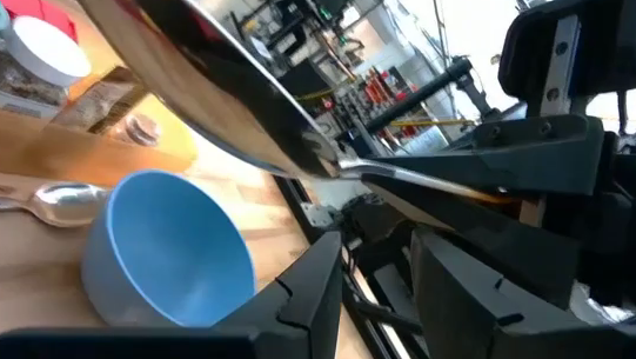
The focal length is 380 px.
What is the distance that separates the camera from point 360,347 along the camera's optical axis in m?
0.631

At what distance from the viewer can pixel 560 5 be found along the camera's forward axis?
0.506 ft

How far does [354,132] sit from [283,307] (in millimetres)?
1212

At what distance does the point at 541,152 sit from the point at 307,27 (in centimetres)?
503.4

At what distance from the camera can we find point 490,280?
0.235ft

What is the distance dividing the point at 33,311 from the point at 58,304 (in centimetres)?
1.7

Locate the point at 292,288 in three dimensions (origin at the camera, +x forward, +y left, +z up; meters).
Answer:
(0.071, 0.005, -0.020)

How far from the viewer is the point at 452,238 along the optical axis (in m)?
0.135

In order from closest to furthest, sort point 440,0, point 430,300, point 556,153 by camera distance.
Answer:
point 430,300, point 556,153, point 440,0

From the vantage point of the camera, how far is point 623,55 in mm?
132

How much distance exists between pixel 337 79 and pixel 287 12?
3.376 ft

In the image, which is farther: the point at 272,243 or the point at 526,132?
the point at 272,243

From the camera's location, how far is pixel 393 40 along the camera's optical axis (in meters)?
4.785

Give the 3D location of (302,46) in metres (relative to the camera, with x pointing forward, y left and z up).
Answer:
(4.892, 0.187, 1.702)

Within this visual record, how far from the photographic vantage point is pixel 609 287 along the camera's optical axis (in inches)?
5.21

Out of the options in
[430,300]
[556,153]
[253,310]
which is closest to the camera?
[253,310]

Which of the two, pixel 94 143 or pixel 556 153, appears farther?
pixel 94 143

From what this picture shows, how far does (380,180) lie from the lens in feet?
0.403

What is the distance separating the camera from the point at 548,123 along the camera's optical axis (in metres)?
0.139

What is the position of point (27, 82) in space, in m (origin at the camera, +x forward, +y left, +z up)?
(0.247, 0.180, 0.060)

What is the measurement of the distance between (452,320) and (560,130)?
9.8 centimetres
